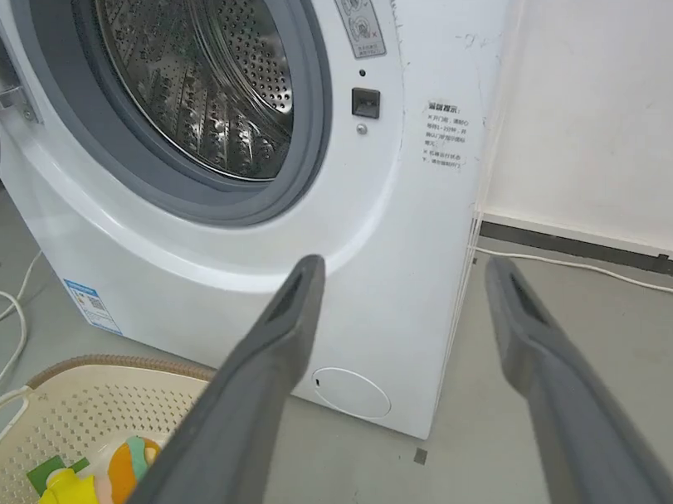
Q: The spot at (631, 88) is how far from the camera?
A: The spot at (631, 88) sits about 63.1 centimetres away.
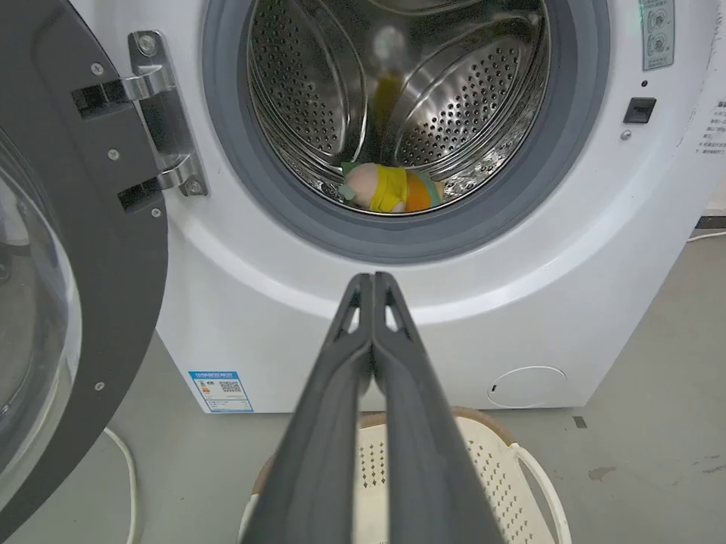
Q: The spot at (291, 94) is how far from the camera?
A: The spot at (291, 94) sits about 66.8 centimetres away.
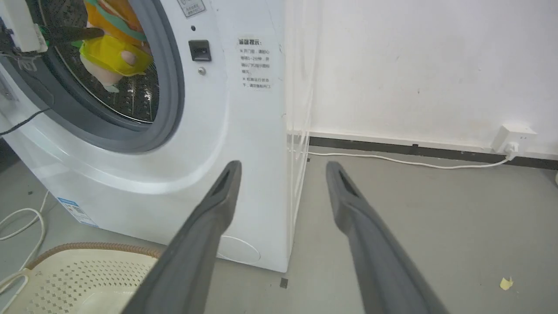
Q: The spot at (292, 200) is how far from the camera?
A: The spot at (292, 200) sits about 40.4 centimetres away.
